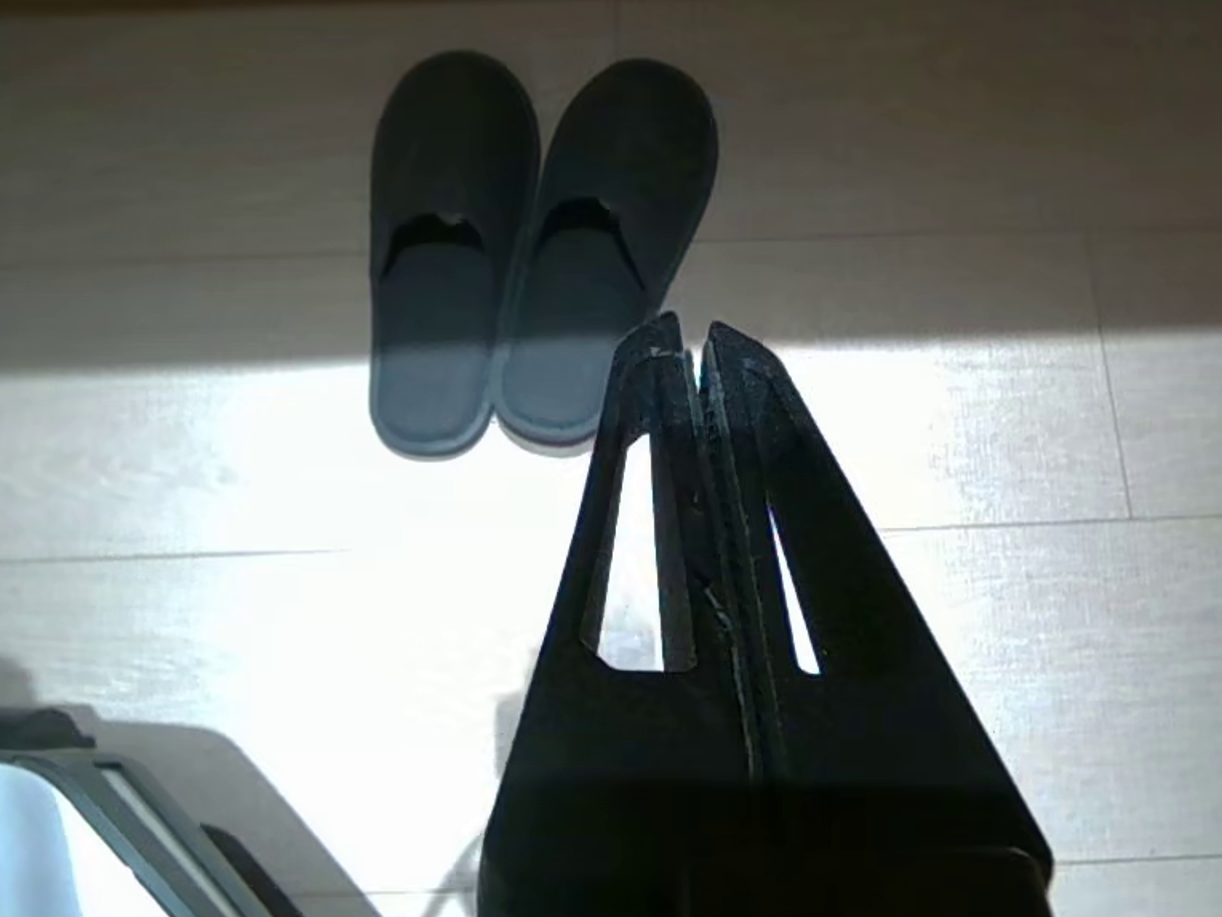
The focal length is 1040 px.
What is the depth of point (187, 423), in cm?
65.3
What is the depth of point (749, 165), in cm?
69.9
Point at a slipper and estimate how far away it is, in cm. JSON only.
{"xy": [456, 136], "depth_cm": 66.0}
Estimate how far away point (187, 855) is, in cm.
39.3
